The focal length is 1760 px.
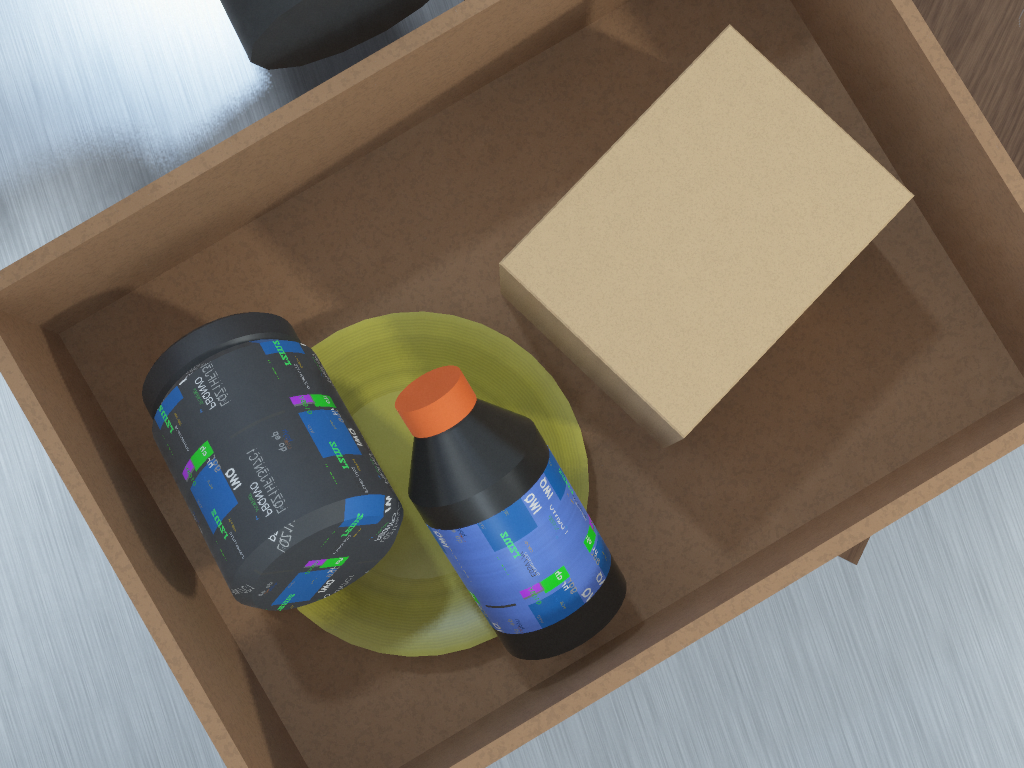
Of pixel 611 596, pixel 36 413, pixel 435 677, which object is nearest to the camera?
pixel 36 413

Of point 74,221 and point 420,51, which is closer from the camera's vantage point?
point 420,51

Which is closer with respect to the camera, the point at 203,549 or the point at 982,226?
the point at 982,226

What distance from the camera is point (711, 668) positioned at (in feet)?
2.598

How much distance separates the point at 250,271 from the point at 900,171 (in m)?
0.299

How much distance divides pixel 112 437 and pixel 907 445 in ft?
1.169

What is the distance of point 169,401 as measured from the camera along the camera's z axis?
0.714 meters

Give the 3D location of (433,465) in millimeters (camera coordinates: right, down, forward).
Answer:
(-31, 32, 694)

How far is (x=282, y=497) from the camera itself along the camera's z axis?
68.1 cm

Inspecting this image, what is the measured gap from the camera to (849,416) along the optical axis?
31.36 inches

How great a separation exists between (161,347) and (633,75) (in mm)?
249

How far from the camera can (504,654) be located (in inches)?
31.04

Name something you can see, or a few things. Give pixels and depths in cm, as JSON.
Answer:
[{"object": "bottle", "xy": [507, 518], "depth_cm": 69.3}, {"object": "box", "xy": [699, 237], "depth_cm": 70.6}]

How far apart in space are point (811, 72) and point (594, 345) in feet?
0.644

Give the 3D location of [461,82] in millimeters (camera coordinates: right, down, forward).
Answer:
(-22, -133, 780)

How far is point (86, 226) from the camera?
0.686 metres

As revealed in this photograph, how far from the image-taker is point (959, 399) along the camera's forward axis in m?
0.797

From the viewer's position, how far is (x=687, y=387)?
0.701 meters
